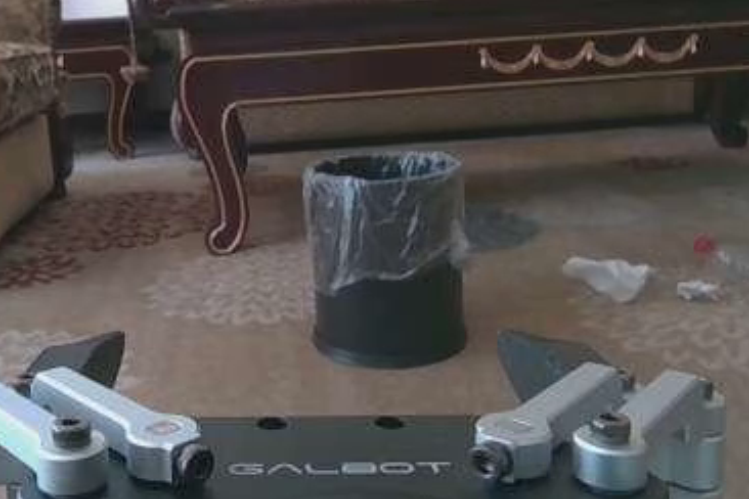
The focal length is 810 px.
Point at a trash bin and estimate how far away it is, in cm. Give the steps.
Location: (383, 213)
Opposite edges: (313, 266), (466, 256)
Size in pixels = √((466 - 313)² + (266 - 256)²) = 153 px
Actual size ≈ 20.7 cm
Depth = focal length × actual size / size in pixels = 810 × 20.7 / 153 = 109.6 cm
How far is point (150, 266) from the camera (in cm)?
161.9
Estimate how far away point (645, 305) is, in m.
1.253
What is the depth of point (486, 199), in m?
1.996
